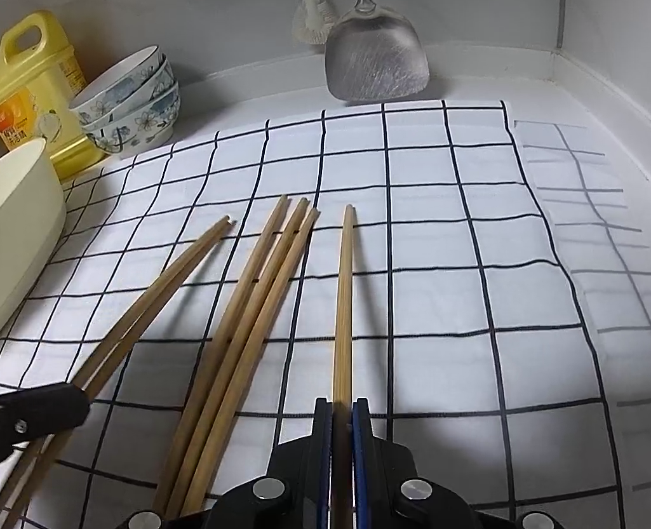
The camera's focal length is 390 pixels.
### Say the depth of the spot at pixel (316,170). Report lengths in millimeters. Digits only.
279

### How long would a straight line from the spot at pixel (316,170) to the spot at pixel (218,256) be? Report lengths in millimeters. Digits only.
96

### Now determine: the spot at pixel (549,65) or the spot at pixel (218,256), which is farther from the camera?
spot at pixel (549,65)

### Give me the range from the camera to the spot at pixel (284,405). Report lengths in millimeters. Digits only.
161

